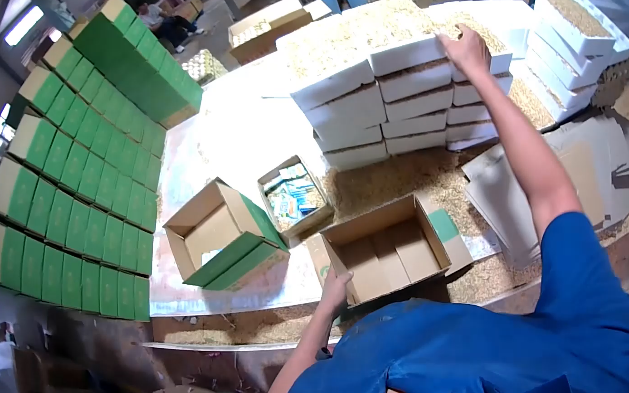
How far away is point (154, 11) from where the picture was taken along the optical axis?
2912 millimetres

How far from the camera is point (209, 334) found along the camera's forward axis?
952mm

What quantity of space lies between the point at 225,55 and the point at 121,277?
250.3 cm

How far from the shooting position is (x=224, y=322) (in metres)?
0.99

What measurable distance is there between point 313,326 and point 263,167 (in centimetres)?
63.0

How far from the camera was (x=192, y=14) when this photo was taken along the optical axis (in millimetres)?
3545

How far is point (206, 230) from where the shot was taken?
80.3cm

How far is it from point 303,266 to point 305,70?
565mm

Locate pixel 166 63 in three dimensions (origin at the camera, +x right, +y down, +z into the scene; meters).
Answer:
(-0.743, -0.644, 1.114)

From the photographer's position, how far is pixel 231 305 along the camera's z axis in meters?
0.85

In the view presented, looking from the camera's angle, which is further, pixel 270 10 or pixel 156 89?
pixel 270 10

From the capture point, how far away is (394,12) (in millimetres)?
547

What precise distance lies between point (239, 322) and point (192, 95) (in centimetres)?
113.5

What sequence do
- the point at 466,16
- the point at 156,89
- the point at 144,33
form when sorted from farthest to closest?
the point at 156,89 → the point at 144,33 → the point at 466,16

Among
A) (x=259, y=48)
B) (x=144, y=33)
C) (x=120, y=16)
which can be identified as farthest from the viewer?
(x=259, y=48)

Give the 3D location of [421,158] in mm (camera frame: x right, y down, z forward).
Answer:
(320, -114, 786)

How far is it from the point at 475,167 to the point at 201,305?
1019mm

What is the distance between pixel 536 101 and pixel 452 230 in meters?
0.58

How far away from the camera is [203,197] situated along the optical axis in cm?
75.2

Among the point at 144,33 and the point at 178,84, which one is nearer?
the point at 144,33

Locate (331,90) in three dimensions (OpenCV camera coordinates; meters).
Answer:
(0.034, -0.223, 0.558)

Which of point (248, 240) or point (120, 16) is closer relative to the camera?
point (248, 240)

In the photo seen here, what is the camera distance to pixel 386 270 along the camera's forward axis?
2.401ft
